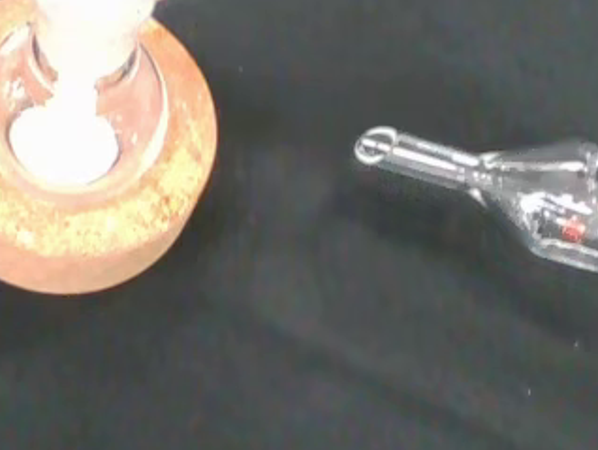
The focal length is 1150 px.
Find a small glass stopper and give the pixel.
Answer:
(561, 206)

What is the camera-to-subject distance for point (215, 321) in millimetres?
319

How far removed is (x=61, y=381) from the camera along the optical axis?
0.299 m

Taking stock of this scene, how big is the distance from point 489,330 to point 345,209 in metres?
0.055

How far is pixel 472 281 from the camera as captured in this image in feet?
1.143

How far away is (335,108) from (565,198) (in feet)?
0.239

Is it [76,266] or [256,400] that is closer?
[76,266]

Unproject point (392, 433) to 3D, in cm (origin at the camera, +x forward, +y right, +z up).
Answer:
(32.2, 2.6, -5.8)

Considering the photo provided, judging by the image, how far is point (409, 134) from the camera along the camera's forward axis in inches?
14.24

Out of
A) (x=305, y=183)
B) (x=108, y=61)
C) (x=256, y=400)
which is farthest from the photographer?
(x=305, y=183)

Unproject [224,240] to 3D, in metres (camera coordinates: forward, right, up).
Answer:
(0.329, -0.021, -0.004)

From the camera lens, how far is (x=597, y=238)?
35.0cm

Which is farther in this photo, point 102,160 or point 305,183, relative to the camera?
point 305,183

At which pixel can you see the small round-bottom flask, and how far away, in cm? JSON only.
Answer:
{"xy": [70, 115], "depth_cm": 28.3}

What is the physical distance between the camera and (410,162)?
0.345 metres

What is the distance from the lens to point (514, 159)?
0.346 meters

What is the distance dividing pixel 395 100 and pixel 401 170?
2.9cm

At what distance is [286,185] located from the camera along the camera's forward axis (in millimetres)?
342

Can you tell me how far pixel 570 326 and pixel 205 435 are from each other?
4.66 inches
